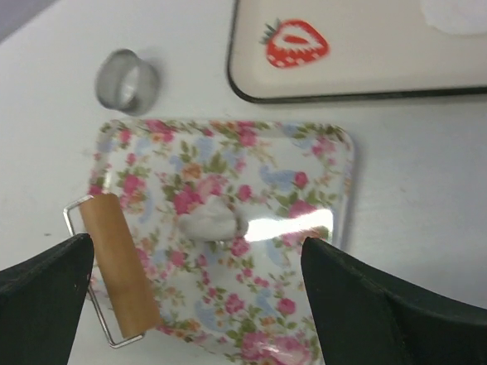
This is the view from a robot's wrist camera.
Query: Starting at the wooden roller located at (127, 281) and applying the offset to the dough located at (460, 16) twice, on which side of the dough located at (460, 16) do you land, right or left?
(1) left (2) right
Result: 2
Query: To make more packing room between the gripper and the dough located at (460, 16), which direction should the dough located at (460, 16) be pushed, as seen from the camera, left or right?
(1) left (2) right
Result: 2
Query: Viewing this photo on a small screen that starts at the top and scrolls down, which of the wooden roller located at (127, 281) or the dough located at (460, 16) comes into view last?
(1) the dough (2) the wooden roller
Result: 2
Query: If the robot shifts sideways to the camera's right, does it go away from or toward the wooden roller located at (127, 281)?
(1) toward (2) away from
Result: 2
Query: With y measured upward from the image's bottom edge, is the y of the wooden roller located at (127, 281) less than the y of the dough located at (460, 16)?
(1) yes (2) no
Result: 1
